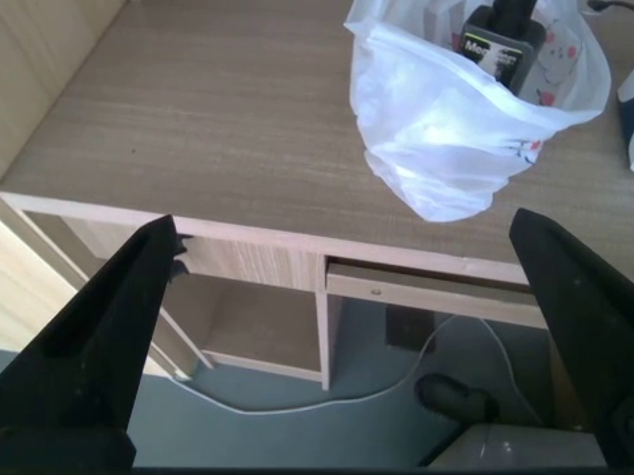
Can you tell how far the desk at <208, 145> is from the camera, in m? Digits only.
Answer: 0.434
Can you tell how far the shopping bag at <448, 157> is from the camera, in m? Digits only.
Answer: 0.340
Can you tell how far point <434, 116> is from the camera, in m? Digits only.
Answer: 0.320
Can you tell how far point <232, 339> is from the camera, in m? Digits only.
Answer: 0.931
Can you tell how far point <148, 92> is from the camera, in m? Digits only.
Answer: 0.477
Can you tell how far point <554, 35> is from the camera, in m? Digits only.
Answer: 0.477
